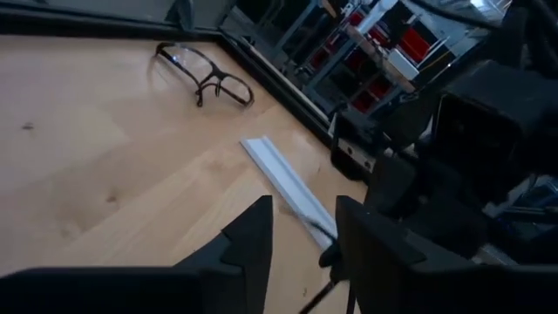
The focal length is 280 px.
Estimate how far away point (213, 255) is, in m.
0.062
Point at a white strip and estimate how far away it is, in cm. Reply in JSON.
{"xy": [272, 162], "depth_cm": 36.6}
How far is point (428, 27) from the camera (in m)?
3.251
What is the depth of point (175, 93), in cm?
32.9
